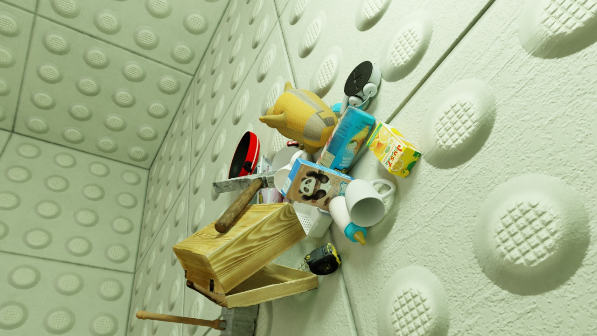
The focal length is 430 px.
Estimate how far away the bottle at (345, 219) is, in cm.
89.9
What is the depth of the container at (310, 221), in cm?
104.1
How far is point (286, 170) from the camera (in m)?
1.06
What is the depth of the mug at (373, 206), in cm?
86.6
